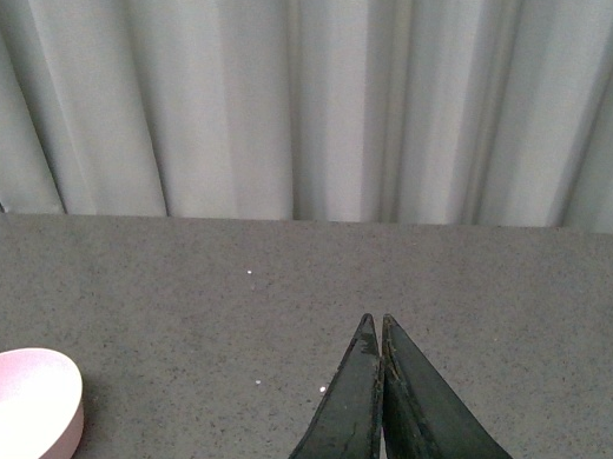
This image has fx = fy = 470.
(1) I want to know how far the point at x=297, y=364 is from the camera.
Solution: 44.3 centimetres.
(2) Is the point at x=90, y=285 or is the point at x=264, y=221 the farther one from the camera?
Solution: The point at x=264, y=221.
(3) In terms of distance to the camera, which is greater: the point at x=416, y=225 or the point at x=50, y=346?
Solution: The point at x=416, y=225.
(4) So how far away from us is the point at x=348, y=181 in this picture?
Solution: 62.0 centimetres.
